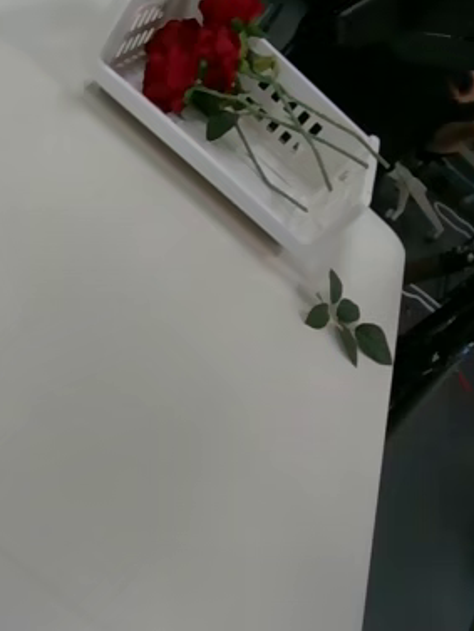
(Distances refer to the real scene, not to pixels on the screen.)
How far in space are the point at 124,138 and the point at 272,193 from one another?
23.3cm

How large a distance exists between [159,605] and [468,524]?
203.7 centimetres

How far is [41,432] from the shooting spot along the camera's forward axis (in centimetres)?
43.8

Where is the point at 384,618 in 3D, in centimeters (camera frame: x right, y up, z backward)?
(38.0, -78.5, -170.8)

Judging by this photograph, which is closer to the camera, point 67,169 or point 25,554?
point 25,554

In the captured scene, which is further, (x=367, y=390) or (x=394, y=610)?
(x=394, y=610)

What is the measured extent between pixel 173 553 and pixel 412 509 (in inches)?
69.80

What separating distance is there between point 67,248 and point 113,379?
0.13m

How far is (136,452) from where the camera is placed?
48.2 centimetres

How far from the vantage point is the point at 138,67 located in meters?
0.84

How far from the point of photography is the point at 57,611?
1.228 feet

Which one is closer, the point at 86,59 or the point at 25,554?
the point at 25,554

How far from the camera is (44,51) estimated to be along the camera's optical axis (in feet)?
2.42

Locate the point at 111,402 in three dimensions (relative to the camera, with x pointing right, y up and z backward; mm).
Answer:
(-95, -66, -495)

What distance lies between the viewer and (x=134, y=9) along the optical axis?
29.04 inches

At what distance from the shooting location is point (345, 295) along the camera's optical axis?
0.86m

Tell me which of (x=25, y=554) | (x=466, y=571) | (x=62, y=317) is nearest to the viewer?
(x=25, y=554)

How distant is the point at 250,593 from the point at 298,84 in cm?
71.3

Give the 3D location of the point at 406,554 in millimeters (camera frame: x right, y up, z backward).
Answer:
(487, -692, -1911)

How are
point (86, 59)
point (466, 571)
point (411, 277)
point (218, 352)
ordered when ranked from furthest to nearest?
1. point (466, 571)
2. point (411, 277)
3. point (86, 59)
4. point (218, 352)

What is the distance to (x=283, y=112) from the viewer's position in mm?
964

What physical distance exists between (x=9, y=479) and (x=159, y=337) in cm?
20.5

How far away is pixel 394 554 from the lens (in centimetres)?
187.8
